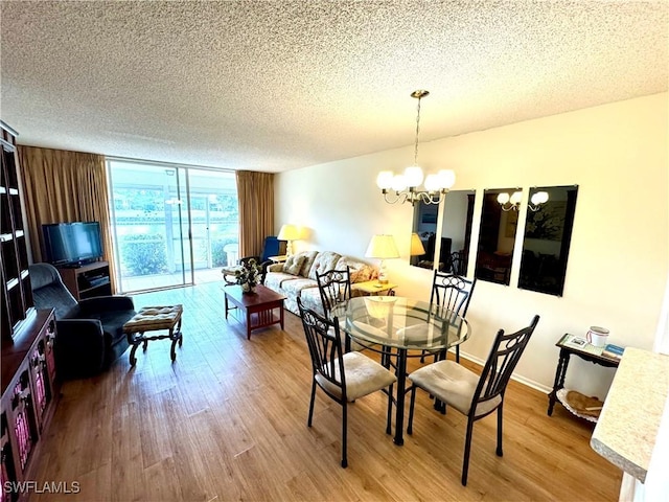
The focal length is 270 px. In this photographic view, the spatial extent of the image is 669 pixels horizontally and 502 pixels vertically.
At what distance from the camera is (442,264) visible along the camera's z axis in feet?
10.7

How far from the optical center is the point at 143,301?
4.80m

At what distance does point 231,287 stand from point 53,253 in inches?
101

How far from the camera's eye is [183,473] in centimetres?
169

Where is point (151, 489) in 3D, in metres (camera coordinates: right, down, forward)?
(-1.06, 1.38, 1.58)

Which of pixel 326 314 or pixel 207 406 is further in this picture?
pixel 326 314

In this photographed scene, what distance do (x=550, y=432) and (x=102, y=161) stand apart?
6678 millimetres

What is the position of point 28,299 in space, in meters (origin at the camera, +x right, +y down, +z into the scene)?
(-2.36, 0.37, 2.11)

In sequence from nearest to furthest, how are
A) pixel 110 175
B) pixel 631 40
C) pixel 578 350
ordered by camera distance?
pixel 631 40 → pixel 578 350 → pixel 110 175

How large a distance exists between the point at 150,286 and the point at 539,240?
6368 millimetres

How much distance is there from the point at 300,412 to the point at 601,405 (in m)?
2.38

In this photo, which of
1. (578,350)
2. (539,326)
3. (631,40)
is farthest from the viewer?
(539,326)

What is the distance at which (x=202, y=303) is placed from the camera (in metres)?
4.68

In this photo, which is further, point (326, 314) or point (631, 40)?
point (326, 314)

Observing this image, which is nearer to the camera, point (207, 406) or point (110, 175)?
point (207, 406)

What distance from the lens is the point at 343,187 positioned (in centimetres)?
468

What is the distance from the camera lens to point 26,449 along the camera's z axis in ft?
5.30

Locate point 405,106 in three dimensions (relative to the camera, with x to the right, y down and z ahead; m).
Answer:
(0.58, -1.20, 2.27)

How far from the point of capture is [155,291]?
17.6ft

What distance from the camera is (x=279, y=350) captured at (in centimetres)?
319

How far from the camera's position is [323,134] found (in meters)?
3.15

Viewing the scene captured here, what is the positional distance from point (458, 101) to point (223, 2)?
176 centimetres

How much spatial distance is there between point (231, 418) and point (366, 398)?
3.69 ft
